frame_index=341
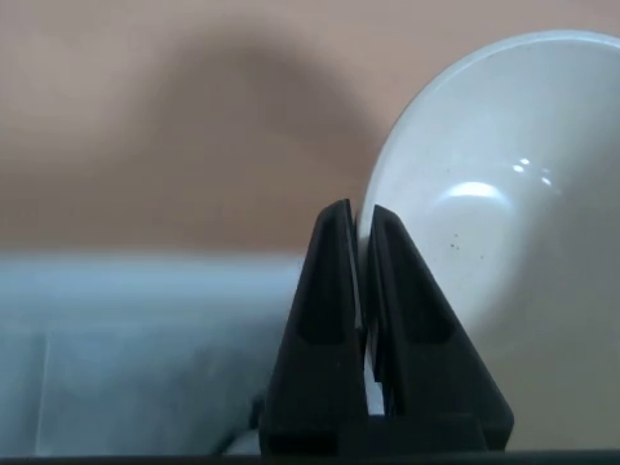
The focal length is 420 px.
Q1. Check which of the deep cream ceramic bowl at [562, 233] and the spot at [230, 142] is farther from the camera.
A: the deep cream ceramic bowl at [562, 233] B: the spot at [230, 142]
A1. B

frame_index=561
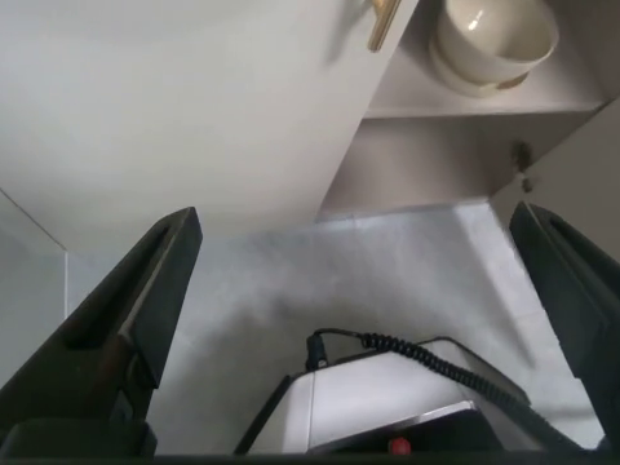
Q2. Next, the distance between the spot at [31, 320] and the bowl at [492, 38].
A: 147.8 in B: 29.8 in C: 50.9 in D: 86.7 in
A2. B

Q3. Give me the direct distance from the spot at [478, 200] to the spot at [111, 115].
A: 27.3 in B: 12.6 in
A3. A

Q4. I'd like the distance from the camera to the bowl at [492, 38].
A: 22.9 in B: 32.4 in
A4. A

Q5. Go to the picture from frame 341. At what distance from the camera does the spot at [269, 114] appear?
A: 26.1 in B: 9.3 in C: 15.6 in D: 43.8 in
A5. B

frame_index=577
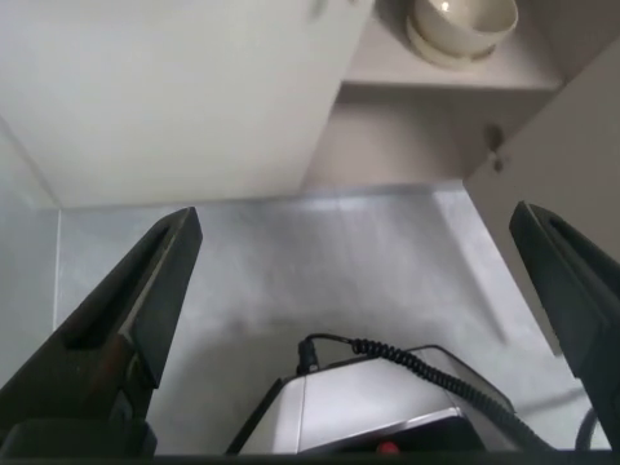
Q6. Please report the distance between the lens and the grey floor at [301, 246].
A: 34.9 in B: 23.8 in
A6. A

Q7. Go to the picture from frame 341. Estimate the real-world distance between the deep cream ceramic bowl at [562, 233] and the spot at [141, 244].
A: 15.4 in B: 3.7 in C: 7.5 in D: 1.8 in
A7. C

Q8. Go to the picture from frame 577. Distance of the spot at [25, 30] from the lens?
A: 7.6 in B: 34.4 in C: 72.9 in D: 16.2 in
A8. D

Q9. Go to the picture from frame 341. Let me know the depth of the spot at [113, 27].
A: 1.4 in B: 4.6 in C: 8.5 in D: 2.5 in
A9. C

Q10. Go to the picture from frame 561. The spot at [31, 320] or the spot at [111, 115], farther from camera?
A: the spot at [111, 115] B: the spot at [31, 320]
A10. B

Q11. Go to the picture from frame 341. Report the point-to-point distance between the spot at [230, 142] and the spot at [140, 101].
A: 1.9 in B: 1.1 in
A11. A

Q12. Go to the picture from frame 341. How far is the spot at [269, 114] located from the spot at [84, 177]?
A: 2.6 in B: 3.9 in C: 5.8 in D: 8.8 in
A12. B

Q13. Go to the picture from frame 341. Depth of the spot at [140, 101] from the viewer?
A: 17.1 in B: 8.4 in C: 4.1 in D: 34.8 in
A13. B

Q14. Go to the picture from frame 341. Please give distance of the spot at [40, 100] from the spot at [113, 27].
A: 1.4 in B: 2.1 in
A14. B

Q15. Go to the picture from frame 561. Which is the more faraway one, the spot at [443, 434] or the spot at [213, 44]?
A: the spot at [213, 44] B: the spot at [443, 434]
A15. B

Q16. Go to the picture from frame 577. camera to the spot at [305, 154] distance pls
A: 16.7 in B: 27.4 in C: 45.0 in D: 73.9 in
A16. B

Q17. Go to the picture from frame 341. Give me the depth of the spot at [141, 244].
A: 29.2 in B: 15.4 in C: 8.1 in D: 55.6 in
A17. C

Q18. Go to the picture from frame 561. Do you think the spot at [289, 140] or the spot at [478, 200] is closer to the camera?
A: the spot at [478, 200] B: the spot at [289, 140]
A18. B

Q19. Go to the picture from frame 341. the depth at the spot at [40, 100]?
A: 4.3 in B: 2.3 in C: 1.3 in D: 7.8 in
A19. D

